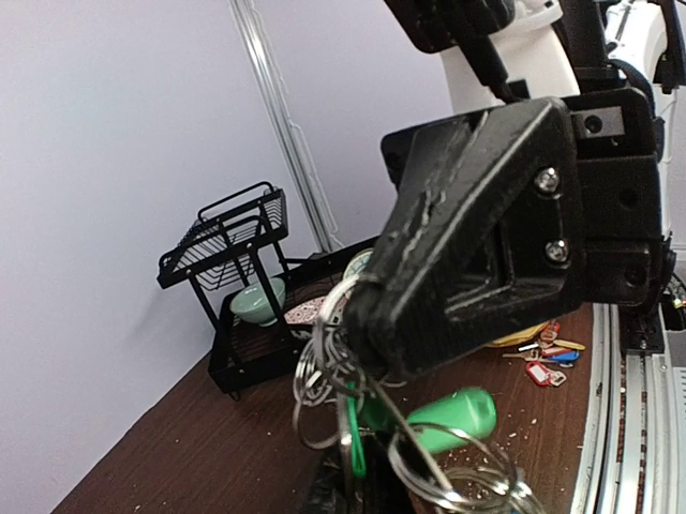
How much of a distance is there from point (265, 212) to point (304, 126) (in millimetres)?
370

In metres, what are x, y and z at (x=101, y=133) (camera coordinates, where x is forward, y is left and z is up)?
(0.518, 0.461, 0.246)

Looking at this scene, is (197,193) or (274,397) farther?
(197,193)

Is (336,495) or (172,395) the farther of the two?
(172,395)

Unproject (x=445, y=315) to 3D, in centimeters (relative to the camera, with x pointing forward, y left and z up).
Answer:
(6.9, -1.8, -0.9)

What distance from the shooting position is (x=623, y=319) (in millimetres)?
441

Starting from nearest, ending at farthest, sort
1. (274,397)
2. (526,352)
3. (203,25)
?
(526,352) → (274,397) → (203,25)

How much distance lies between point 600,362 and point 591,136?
1.474ft

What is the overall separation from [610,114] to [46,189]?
2.297 feet

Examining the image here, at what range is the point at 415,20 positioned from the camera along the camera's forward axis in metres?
0.09

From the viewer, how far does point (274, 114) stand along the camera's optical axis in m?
0.86

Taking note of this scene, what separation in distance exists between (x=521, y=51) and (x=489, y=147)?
5.4 cm

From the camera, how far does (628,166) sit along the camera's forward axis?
0.08 metres

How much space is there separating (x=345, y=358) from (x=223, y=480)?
19.21 inches

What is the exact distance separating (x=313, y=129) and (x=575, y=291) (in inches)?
33.67

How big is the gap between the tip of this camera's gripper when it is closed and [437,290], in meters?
0.06

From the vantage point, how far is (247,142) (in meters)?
0.81

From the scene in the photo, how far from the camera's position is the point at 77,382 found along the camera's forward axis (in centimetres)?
48.7

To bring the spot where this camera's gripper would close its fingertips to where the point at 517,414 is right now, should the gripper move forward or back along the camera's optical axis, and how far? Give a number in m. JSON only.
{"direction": "forward", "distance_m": 0.301}

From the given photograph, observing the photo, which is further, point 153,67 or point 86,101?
point 153,67

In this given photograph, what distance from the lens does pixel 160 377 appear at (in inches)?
24.80

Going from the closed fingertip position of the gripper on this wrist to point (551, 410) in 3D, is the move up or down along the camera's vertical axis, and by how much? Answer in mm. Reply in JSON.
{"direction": "down", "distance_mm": 125}

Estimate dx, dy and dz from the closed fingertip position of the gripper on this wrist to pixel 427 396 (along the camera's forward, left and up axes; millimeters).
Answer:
(375, -100, -125)

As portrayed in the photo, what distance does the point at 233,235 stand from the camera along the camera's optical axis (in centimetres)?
73.5

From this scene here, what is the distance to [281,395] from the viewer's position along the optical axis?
1.805 ft

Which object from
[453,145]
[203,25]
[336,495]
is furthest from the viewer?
[203,25]

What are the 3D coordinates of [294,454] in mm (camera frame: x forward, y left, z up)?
(442, 81, -254)
